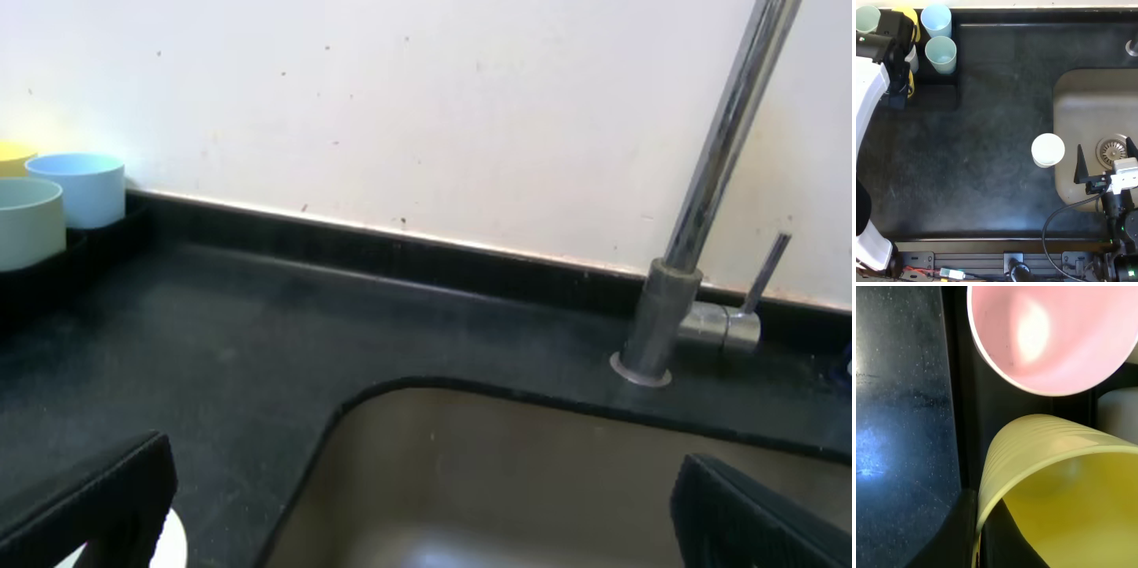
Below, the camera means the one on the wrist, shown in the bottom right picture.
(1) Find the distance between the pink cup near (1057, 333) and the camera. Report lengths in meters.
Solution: 0.180
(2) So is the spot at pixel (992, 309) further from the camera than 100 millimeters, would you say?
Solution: yep
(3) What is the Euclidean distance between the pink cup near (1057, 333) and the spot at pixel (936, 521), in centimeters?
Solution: 17.3
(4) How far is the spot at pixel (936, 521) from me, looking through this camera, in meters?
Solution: 0.209
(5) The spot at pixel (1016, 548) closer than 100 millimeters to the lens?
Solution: yep
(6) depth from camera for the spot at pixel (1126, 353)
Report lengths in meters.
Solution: 0.114
